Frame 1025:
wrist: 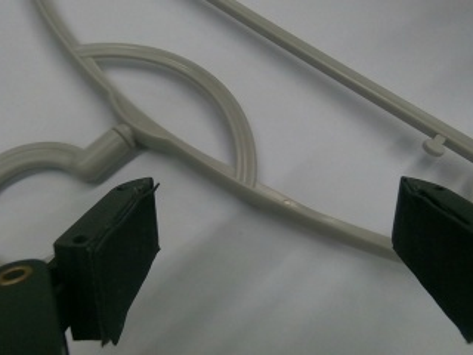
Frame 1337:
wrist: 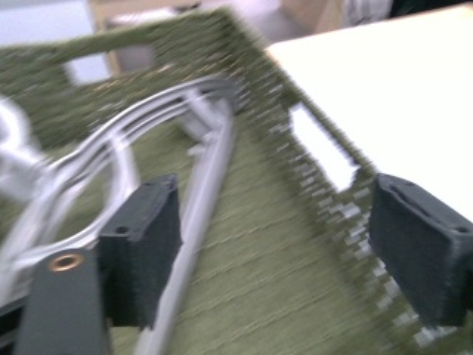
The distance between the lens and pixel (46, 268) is 2.6 inches.
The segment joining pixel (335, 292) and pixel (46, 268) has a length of 8.7 inches.
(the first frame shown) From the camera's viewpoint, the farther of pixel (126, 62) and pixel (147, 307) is pixel (126, 62).
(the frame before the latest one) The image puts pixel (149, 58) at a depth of 7.2 inches.
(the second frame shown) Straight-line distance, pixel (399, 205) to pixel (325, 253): 7.4 inches.
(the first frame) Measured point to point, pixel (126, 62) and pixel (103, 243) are 5.6 inches apart.
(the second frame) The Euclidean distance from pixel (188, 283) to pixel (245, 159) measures 5.5 inches.
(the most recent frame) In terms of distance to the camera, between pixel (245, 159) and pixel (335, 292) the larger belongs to pixel (245, 159).
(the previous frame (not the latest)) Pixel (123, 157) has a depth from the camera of 6.0 inches.
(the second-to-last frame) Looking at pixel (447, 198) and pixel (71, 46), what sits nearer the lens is pixel (447, 198).
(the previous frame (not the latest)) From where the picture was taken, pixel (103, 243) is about 2.6 inches away.
